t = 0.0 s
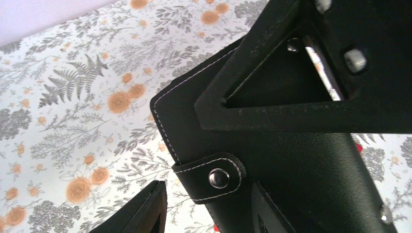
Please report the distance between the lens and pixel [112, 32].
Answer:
0.480 m
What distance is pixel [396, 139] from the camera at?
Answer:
0.379 m
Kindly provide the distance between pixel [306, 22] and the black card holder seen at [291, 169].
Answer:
0.059 m
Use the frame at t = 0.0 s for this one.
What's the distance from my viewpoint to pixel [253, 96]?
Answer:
0.094 m
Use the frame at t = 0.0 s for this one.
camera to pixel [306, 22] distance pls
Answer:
0.080 m
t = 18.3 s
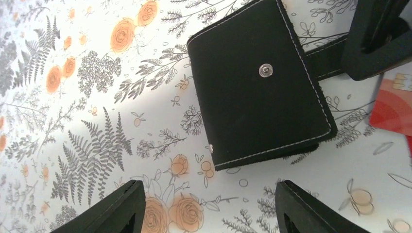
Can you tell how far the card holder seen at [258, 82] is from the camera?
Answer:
0.140 m
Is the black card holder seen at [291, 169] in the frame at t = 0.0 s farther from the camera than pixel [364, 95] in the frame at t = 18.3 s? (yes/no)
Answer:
no
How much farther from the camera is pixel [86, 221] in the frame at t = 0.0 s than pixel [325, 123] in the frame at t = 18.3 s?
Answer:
0.227 m
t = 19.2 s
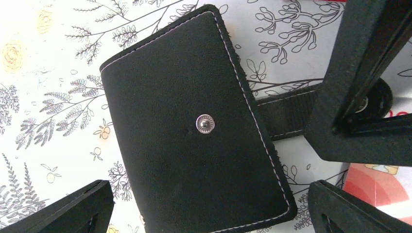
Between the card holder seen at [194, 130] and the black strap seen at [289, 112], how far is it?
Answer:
0.046 m
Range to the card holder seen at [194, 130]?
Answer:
0.101 m
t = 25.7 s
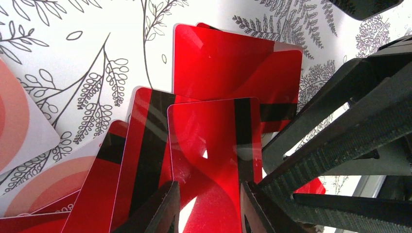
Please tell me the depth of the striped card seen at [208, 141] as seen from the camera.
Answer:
0.105 m
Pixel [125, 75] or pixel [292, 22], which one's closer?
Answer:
pixel [125, 75]
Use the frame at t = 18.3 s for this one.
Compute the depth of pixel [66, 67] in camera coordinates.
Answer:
0.287 m
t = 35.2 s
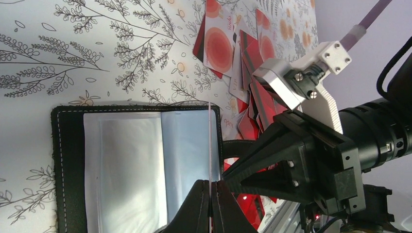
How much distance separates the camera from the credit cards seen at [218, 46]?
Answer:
0.252 m
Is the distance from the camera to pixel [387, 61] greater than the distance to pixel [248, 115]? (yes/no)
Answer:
yes
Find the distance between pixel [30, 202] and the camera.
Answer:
0.115 m
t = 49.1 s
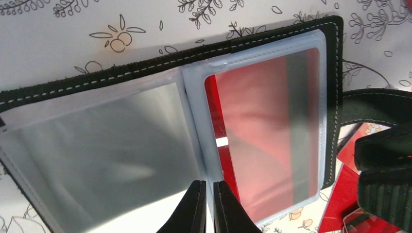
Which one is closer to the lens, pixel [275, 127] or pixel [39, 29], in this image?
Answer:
pixel [39, 29]
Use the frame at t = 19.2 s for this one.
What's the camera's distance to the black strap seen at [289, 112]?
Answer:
0.100 m
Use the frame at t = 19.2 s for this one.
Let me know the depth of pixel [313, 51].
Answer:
0.097 m
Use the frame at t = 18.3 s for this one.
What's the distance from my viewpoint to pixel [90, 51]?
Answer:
0.264 m
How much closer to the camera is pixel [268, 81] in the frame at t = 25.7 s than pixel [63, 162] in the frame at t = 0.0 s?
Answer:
0.257 m
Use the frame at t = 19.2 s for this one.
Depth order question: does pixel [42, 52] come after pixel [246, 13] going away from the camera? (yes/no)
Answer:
yes
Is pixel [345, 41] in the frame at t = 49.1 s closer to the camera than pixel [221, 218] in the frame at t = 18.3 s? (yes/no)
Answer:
yes
